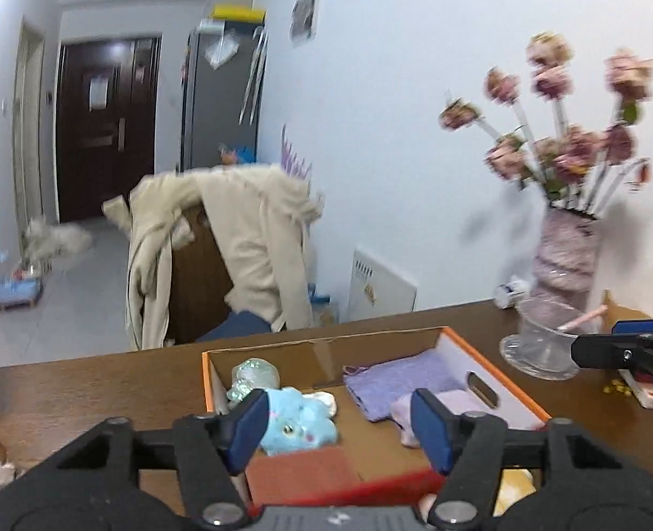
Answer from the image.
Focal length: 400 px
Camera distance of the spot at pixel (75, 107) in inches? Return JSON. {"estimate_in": 138}
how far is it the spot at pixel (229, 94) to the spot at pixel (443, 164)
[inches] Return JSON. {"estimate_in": 83}
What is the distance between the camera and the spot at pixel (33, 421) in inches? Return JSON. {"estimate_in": 14}
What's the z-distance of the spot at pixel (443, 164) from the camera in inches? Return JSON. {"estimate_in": 44}
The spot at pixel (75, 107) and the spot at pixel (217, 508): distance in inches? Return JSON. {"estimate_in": 188}
